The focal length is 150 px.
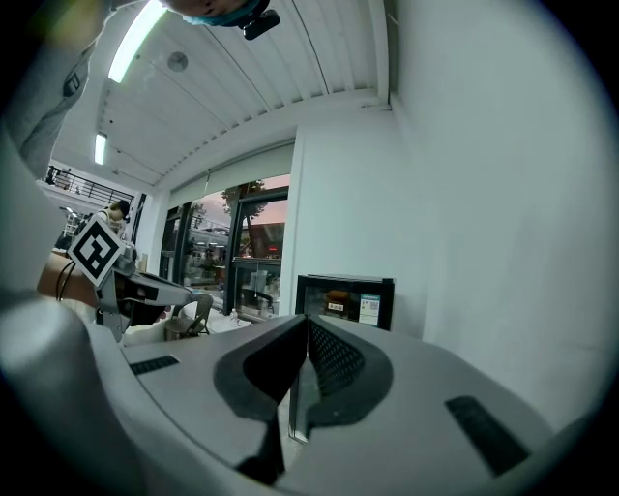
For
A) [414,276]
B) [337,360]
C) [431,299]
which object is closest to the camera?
[337,360]

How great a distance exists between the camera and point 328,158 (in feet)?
3.664

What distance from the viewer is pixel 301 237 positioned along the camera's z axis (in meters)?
1.095

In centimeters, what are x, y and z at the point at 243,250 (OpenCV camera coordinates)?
(-80.2, 6.4, 164.5)

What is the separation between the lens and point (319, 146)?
3.824 ft

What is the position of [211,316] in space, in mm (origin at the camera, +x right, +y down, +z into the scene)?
(-1178, 846, 1437)

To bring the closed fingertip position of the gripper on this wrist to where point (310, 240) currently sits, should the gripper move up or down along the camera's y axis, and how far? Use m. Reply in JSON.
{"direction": "up", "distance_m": 0.084}

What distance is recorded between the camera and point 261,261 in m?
1.488

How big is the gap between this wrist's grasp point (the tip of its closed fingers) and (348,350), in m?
0.048

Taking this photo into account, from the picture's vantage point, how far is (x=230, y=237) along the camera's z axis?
1.637m

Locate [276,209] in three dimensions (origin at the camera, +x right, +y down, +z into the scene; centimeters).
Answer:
(-38.4, -39.1, 157.3)

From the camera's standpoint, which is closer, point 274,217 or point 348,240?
point 348,240

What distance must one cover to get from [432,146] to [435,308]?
91.1 centimetres

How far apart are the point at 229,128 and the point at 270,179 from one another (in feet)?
3.635

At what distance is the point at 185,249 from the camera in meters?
2.187

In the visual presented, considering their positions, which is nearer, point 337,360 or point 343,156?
point 337,360

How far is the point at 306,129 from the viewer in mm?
1251

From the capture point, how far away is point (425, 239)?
77.8cm

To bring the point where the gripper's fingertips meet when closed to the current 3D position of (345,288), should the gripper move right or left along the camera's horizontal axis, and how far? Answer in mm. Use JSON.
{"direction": "right", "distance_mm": 133}

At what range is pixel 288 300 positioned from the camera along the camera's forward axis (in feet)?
3.461

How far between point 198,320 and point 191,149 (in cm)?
271.9

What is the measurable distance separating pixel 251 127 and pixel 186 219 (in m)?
2.103

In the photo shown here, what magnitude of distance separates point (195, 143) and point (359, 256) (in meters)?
2.954

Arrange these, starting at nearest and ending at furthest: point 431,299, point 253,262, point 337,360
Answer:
point 337,360
point 431,299
point 253,262

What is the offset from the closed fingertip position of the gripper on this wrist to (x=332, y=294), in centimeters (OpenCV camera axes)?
(8.8, 13.1, 42.4)

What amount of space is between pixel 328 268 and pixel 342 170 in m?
0.756

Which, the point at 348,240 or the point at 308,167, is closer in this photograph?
the point at 348,240
